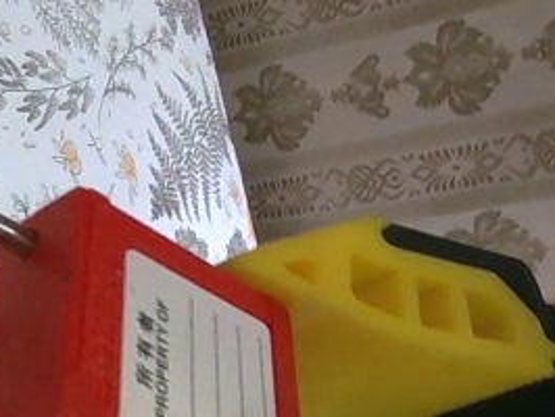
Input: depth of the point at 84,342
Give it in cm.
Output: About 9.1 centimeters.
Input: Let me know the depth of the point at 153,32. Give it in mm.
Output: About 503 millimeters.
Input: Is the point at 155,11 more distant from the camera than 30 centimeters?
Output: Yes.
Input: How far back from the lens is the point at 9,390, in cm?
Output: About 9.2 centimeters.
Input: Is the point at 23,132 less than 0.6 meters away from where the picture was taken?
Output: Yes.
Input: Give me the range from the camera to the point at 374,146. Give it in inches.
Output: About 24.9 inches.
